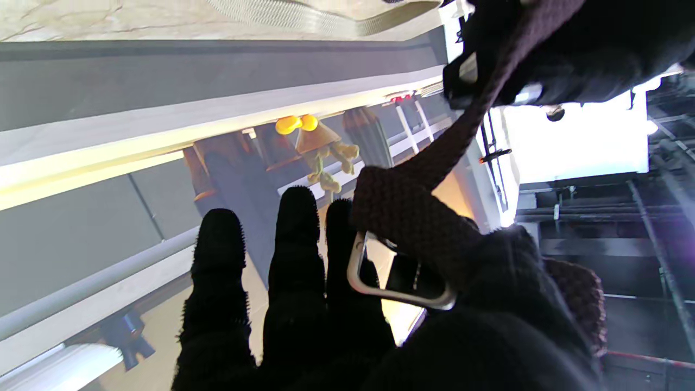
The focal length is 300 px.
the surface at <648, 359> depth from viewpoint	2158 millimetres
the surface at <226, 137> camera range	424 millimetres
lens-to-surface at <398, 162> distance	732 millimetres
3D dist the surface at <226, 137> to the surface at <402, 150>	457 millimetres
the surface at <5, 241> or the surface at <111, 289> in front	the surface at <5, 241>
measured distance the surface at <398, 162> to the surface at <59, 42>	612 millimetres
dist the surface at <648, 359> to the surface at <5, 241>	3392 millimetres
